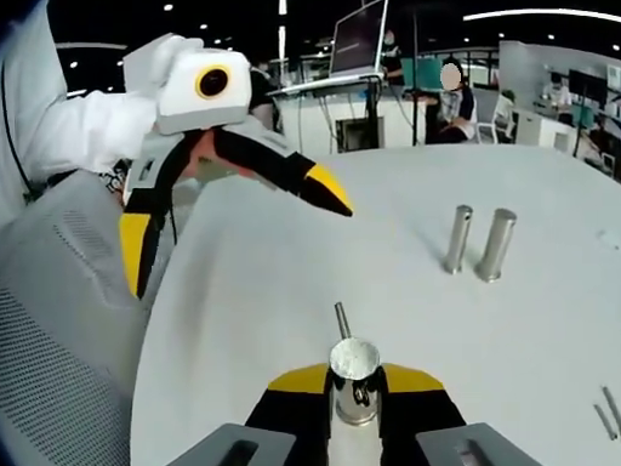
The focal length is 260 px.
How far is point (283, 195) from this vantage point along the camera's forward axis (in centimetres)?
38.8

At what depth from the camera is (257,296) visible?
0.707ft

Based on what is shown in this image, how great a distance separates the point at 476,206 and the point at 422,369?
0.823 ft

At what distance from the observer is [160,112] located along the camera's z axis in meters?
0.150

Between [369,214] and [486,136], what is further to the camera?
[486,136]

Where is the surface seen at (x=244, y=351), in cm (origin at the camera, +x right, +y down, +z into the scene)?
(-5.0, 8.4, 16.8)

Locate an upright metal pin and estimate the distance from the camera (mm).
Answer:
(353, 362), 90 mm

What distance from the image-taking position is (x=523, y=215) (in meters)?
0.261

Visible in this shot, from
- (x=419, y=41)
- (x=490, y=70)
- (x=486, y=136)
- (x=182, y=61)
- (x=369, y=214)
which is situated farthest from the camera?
(x=490, y=70)

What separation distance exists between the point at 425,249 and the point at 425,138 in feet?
7.070

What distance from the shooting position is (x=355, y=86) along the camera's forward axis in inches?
24.04

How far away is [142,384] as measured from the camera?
0.145m

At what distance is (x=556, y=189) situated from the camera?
321 mm

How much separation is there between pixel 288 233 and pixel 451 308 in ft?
0.625

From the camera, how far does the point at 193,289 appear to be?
0.769 ft

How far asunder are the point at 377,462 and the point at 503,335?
12.6cm

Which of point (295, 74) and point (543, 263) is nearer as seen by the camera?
point (543, 263)

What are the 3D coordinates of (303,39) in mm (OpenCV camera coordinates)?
(-260, -3737, 3943)
